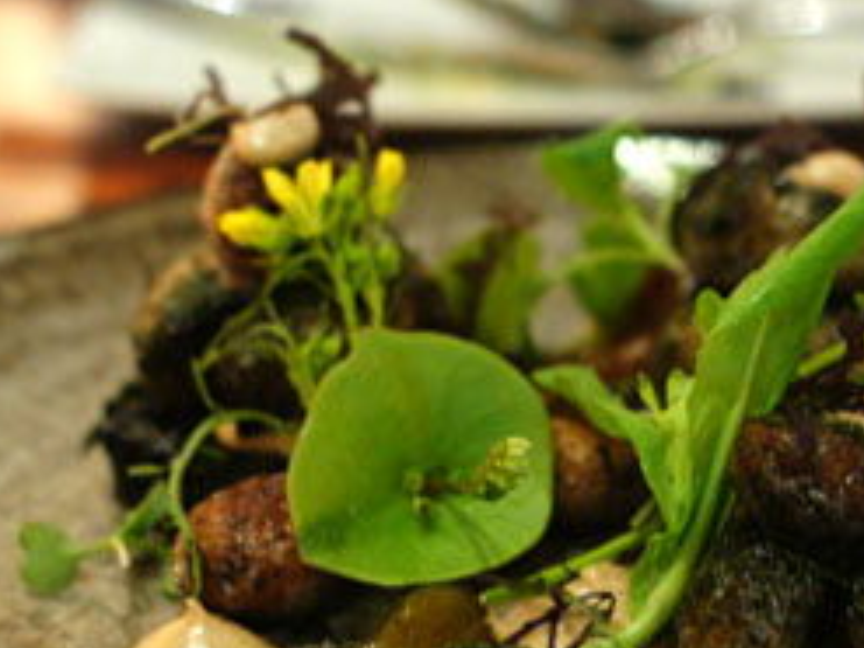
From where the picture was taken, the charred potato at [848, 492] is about 0.34 m away.
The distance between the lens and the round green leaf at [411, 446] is 0.38 m.
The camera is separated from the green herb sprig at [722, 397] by 0.36 m.
